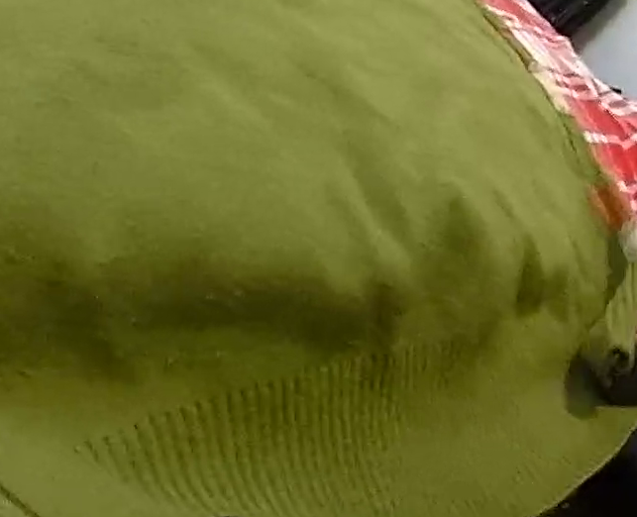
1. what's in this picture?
A close-up of olive green fabric with a ribbed section fills most of the view, with a bit of red and white patterned cloth at the upper right.
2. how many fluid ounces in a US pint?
16 fluid ounces
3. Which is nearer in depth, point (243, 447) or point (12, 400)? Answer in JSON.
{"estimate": "point (12, 400)"}
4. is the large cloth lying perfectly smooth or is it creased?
It's creased, with soft folds and dips across it.
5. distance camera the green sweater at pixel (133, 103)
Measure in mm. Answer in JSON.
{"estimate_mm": 128}
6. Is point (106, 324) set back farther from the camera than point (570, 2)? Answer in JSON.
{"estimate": false}
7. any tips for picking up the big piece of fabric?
Pinch a raised fold and lift slowly so the knit doesn't stretch or snag.
